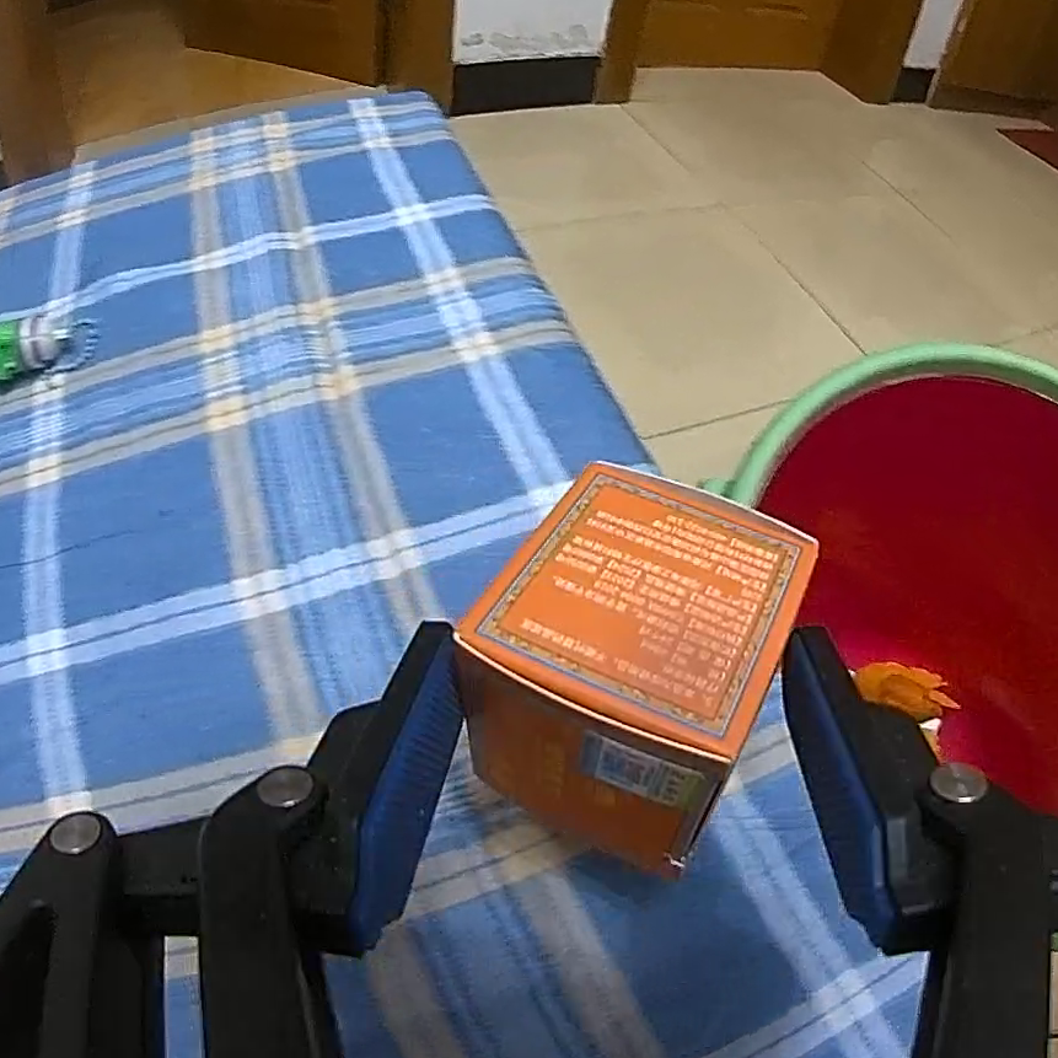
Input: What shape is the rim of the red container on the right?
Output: The rim is rounded, like a circle or oval.
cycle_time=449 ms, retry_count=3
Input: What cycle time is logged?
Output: The logged cycle time is 449 ms.
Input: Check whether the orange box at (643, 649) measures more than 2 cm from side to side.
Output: yes
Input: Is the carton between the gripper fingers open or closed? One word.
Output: Closed
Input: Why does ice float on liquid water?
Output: Ice is less dense than liquid water because its molecules lock into a more open crystal structure.
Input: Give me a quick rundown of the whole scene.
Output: A black gripper with blue pads has an orange printed box between its fingers, above a surface covered in blue plaid cloth. To the right is a red-lined container with a pale green rim and an orange item inside. Beige floor tiles and brown wooden doors or frames are visible behind.
